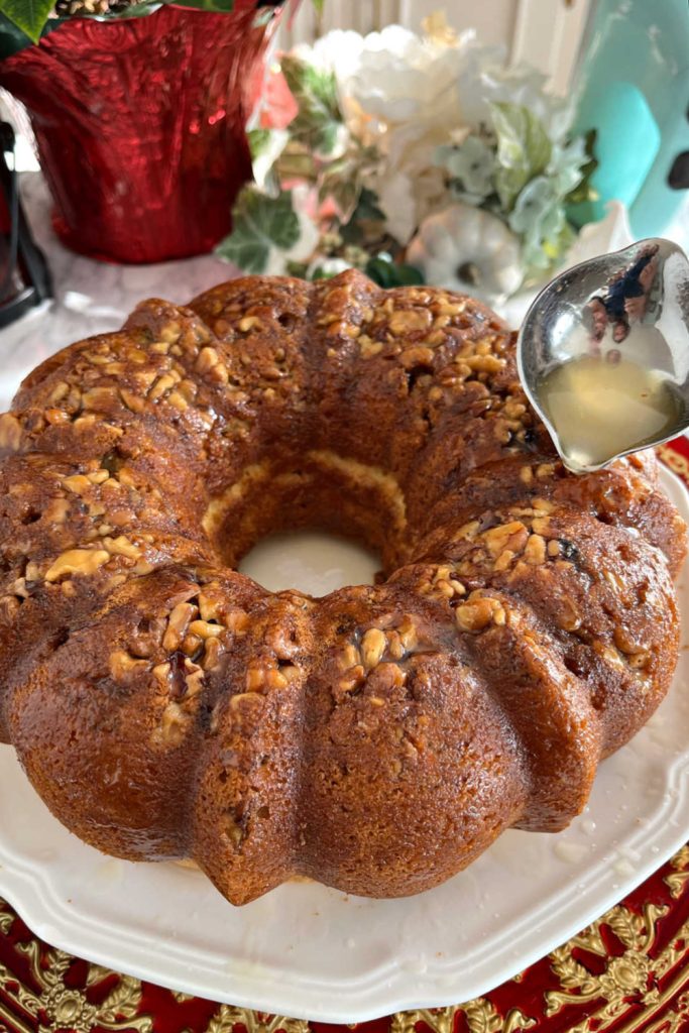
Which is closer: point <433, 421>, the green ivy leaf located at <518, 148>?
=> Point <433, 421>
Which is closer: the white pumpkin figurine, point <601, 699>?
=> Point <601, 699>
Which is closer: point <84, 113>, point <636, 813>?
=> Point <636, 813>
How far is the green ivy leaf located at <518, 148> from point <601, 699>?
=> 34.0 centimeters
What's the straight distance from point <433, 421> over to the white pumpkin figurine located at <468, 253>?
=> 19.6 centimeters
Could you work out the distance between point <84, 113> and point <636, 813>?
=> 44.8 centimeters
